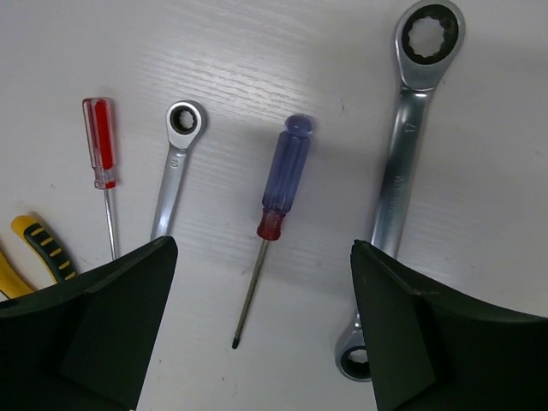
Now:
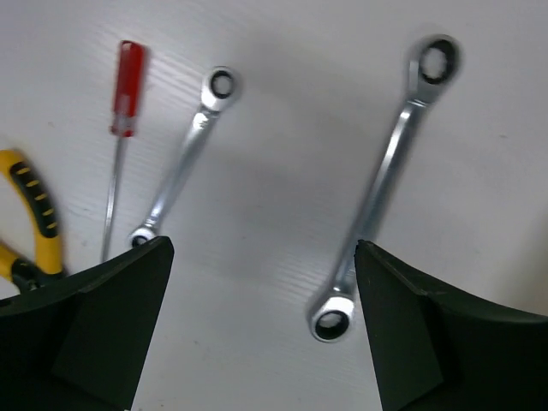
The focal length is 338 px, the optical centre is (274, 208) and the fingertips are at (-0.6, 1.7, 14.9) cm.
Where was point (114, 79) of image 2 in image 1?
[90, 135]
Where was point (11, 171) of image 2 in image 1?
[26, 233]
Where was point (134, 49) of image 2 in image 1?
[95, 104]
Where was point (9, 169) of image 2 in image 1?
[25, 231]
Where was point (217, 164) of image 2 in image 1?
[200, 202]
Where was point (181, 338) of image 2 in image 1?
[208, 375]
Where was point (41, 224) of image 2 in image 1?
[59, 277]
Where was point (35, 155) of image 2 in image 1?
[48, 216]
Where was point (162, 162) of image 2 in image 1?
[150, 207]
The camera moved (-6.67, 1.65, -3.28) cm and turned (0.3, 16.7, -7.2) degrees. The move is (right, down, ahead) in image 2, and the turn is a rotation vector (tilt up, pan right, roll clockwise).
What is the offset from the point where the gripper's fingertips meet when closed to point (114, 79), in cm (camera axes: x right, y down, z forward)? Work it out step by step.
In image 1: (90, 135)
Lens distortion: small
With the camera's turn undone = (90, 135) rotated by (-0.3, -16.7, 7.2) degrees = (-52, 84)
Parallax in x = -52 - 114 = -166 px
Pixels from centre = -52 - 274 = -326 px
Depth = (focal length * move right - pixels from centre * move ahead) / parallax = (338 * (-6.67) - (-326) * (-3.28)) / (-166) = (-2254.46 - 1069.28) / (-166) = -3323.74 / (-166) = 20.0 cm
Right of the camera ~ -9.6 cm
Down from the camera ~ -7.8 cm
From the fingertips = (right, down, depth) - fingertips = (-9.6, -7.8, 20.0) - (-0.6, 1.7, 14.9) = (-9.0, -9.5, 5.1) cm
Is that point where the fingertips would close? no
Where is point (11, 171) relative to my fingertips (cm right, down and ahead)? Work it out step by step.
In image 1: (26, 233)
Lens distortion: small
With the camera's turn undone = (26, 233) rotated by (-0.3, -16.7, 7.2) degrees = (-176, 194)
Parallax in x = -176 - 11 = -187 px
Pixels from centre = -176 - 274 = -450 px
Depth = (focal length * move right - pixels from centre * move ahead) / parallax = (338 * (-6.67) - (-450) * (-3.28)) / (-187) = (-2254.46 - 1476) / (-187) = -3730.46 / (-187) = 19.9 cm
Right of the camera ~ -15.7 cm
Down from the camera ~ -2.2 cm
From the fingertips = (right, down, depth) - fingertips = (-15.7, -2.2, 19.9) - (-0.6, 1.7, 14.9) = (-15.1, -3.9, 5.0) cm
Is that point where the fingertips would close? no
